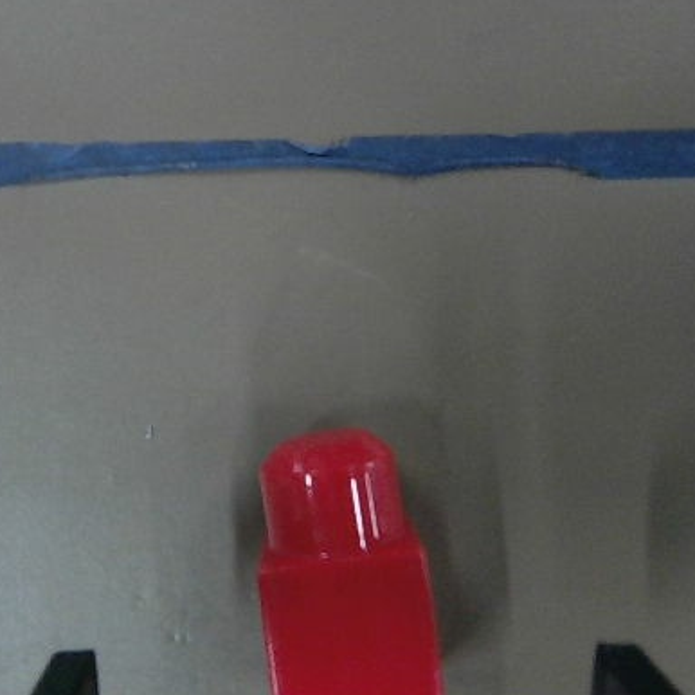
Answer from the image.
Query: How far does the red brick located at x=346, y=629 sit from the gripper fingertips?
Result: Roughly 1.3 cm.
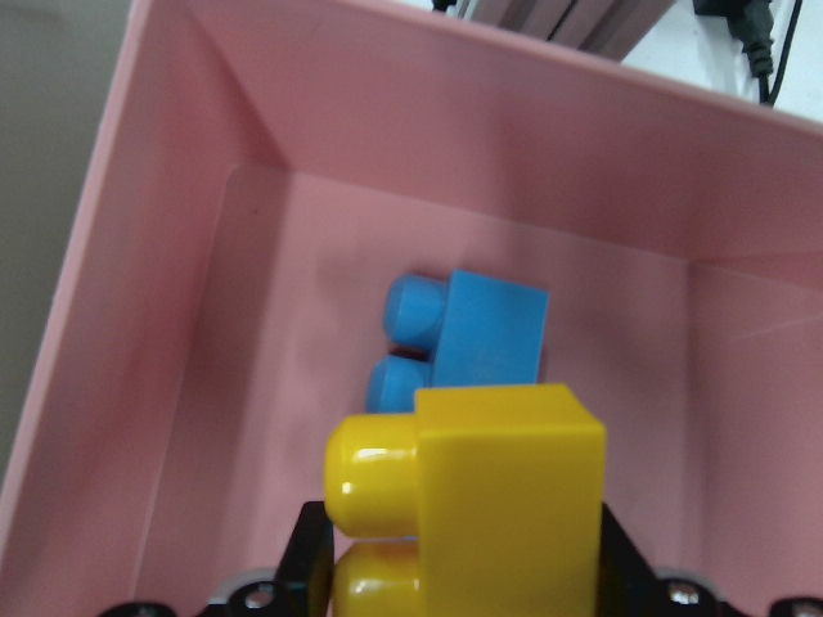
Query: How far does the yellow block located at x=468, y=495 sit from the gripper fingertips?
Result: Roughly 4.2 cm.
